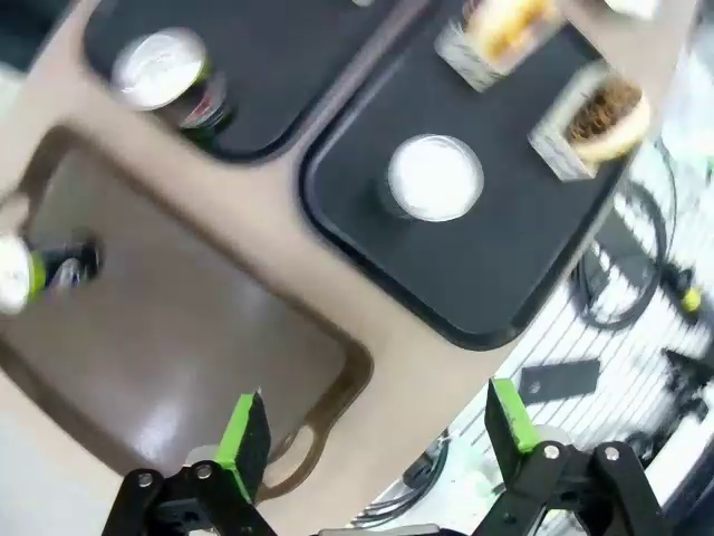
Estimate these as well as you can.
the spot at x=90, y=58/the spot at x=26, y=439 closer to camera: spot at x=90, y=58
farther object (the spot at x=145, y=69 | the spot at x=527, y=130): spot at x=527, y=130
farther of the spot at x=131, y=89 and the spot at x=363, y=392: spot at x=363, y=392
